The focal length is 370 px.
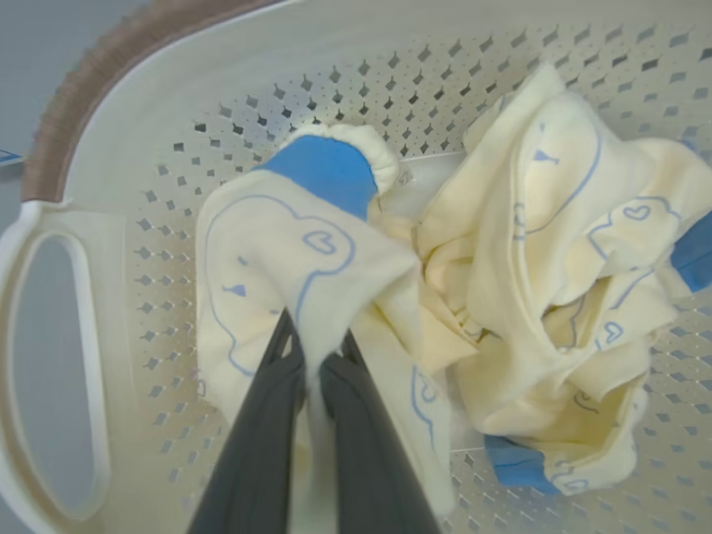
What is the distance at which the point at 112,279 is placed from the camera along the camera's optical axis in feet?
0.428

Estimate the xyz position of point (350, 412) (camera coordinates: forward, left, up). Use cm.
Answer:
(6.9, 0.1, -2.7)

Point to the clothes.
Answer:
[286,244]

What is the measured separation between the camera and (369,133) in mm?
176

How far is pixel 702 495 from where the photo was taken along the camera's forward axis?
0.156m

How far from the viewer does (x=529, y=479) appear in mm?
174

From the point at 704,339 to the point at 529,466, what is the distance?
0.331ft

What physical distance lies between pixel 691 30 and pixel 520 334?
0.123m

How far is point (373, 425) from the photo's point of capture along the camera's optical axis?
0.215 feet

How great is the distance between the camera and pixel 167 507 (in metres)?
0.135

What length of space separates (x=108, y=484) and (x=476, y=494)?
16.6 cm

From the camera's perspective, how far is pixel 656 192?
16.2 cm

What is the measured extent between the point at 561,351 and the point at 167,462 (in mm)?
167

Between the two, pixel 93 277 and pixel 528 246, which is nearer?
pixel 93 277

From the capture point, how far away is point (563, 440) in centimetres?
17.4

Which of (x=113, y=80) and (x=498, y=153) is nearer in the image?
(x=113, y=80)

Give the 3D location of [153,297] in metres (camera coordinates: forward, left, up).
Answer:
(0.152, 0.088, -0.014)

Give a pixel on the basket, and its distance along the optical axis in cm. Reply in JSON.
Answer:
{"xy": [361, 82], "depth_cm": 15.0}

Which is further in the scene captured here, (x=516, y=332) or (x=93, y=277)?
(x=516, y=332)
